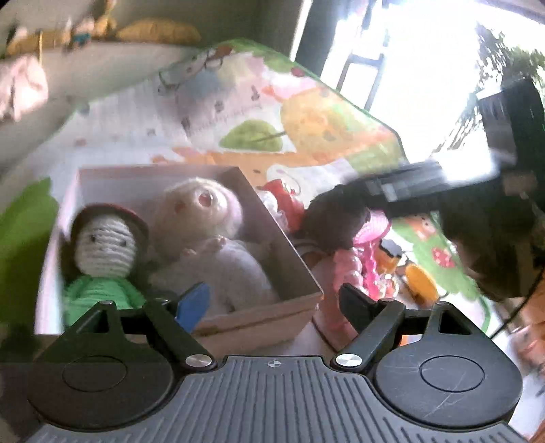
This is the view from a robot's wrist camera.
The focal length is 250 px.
(1) Tell me the distance from the viewpoint to the box at pixel <293, 269>. Tell me briefly. Don't guess: give missing if it isn't shown.
Solution: About 0.21 meters.
(2) Tell me the distance from the camera to the point at <411, 94>. Tell me briefly.
Solution: Its depth is about 2.14 meters.
(3) How far off is the point at <402, 25> from the point at <405, 129>? Tell me briefly.
Solution: Just about 1.27 meters.
(4) Is it the point at <281, 17> or the white plush at pixel <211, 232> that's farther from the camera? Tell me briefly. Don't guess: give missing if it isn't shown.
Solution: The point at <281, 17> is the farther one.
